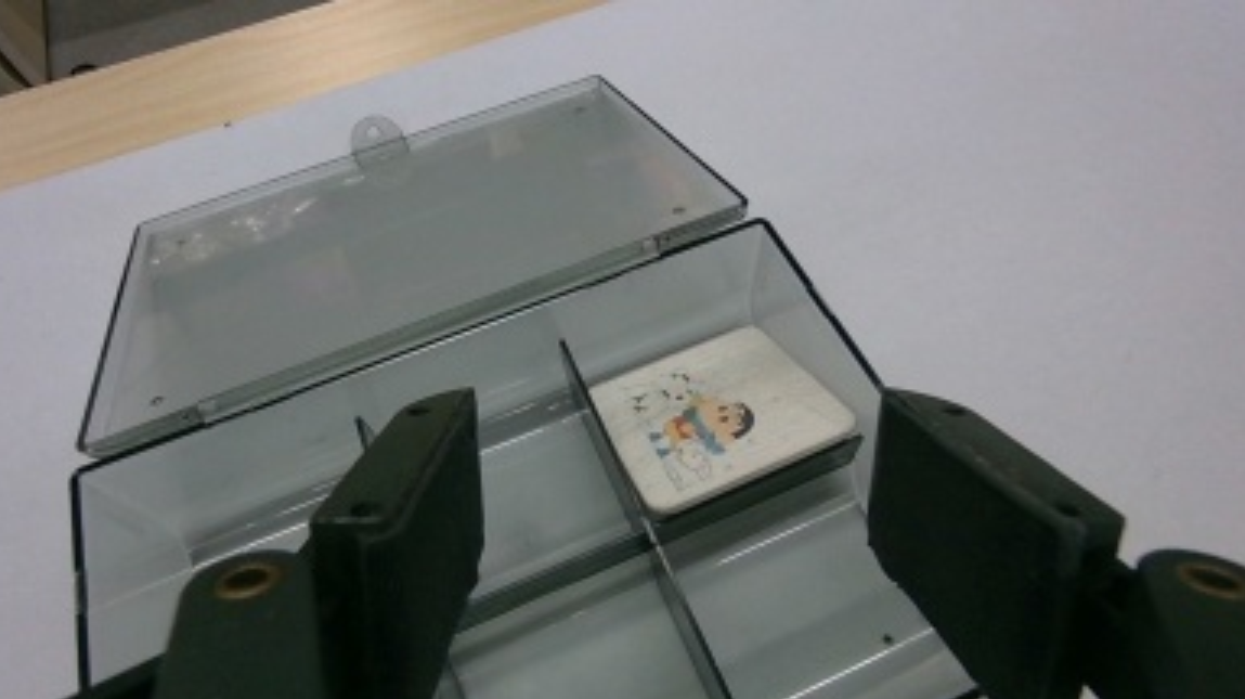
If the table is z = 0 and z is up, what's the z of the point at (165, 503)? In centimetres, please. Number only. 2.0
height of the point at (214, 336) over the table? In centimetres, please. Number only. 2.2
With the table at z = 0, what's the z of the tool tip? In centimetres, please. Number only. 9.1
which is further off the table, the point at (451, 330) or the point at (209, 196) point at (451, 330)
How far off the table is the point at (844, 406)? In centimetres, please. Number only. 2.9
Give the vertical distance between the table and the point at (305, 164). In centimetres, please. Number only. 0.0
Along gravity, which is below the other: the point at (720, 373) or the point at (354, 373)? point at (720, 373)
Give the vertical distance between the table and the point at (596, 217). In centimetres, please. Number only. 2.0
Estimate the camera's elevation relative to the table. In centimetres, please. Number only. 19.2
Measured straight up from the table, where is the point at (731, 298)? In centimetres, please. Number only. 1.5
